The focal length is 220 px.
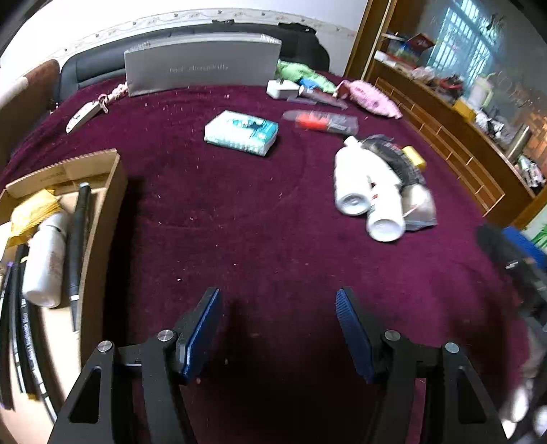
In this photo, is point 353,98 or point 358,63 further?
point 358,63

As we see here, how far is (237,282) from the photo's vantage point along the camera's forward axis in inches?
5.64

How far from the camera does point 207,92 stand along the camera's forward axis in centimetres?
32.4

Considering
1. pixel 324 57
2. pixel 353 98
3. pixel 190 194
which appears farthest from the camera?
pixel 324 57

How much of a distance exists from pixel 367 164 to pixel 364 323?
189 millimetres

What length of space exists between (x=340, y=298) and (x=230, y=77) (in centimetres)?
40.2

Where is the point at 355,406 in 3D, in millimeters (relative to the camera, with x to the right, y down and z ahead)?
(54, 120, 99)

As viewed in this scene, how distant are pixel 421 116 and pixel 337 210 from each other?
0.97 m

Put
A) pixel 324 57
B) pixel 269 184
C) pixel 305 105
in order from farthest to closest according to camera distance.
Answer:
pixel 324 57, pixel 305 105, pixel 269 184

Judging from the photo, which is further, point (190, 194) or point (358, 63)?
point (358, 63)

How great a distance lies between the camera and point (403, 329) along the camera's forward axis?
0.14 m

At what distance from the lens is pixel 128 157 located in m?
0.20

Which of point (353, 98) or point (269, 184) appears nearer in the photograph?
point (269, 184)

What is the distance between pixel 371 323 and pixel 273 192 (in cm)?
14.6

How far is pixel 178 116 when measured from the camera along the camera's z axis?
266mm

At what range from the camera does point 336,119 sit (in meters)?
0.28

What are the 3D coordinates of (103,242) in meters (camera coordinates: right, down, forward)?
(-0.121, 0.012, 0.123)

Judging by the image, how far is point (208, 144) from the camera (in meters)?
0.23

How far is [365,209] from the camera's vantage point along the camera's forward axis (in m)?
0.19

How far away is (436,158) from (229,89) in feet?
1.37

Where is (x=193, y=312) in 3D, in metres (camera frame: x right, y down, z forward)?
(-0.035, 0.039, 0.087)

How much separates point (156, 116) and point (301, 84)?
11.64 inches

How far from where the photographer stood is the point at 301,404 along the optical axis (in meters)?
0.10
